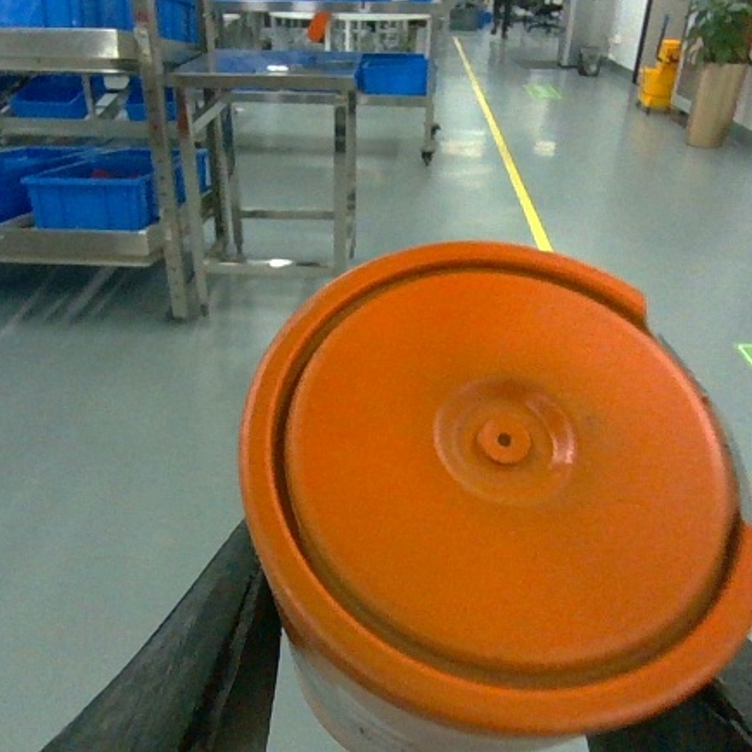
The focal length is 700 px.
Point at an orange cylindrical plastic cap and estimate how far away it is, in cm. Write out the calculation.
Pixel: (502, 495)
Edges: (265, 571), (714, 420)
Apparent size = sqrt((714 - 265)**2 + (571 - 420)**2) = 474 px
True size ~ 4.5 cm
Distance = focal length * true size / apparent size = 700 * 4.5 / 474 = 6.6 cm
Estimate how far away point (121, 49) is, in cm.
178.1
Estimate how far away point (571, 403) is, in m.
0.067
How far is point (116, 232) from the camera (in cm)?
202.3
